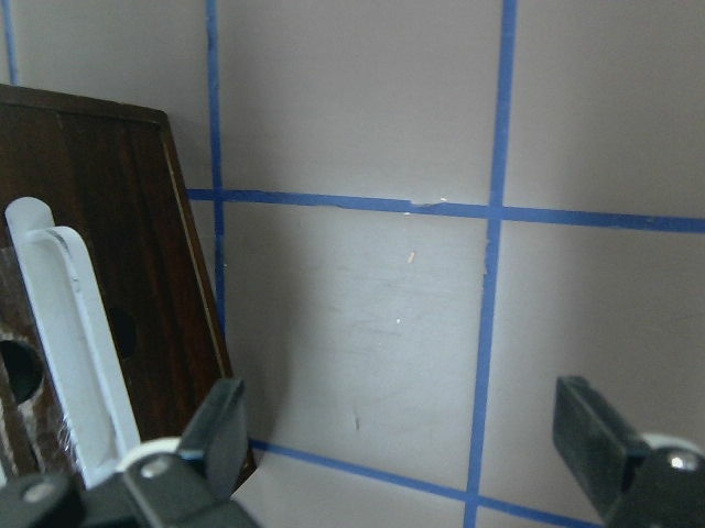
- pixel [131, 183] depth value: 40.5 centimeters
- closest to lens, pixel [181, 18] or pixel [7, 25]: pixel [181, 18]
- pixel [289, 385] depth value: 46.5 centimeters
